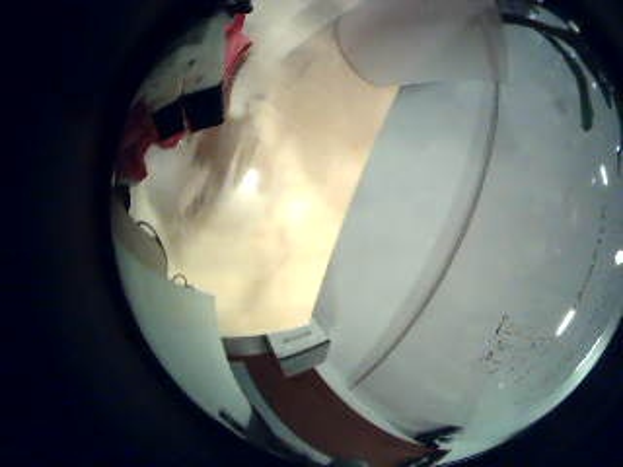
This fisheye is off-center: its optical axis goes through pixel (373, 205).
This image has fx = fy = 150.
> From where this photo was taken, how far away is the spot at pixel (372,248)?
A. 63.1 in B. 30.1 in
B.
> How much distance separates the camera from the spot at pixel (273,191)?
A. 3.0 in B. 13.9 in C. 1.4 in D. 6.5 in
D.
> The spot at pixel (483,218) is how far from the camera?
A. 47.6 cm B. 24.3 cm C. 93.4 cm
A.
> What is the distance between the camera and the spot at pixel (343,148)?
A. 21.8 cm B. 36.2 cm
A.
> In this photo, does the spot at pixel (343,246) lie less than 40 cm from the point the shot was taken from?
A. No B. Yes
A.
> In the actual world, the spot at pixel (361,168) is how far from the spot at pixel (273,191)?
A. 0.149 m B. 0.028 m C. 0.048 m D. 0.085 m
A.
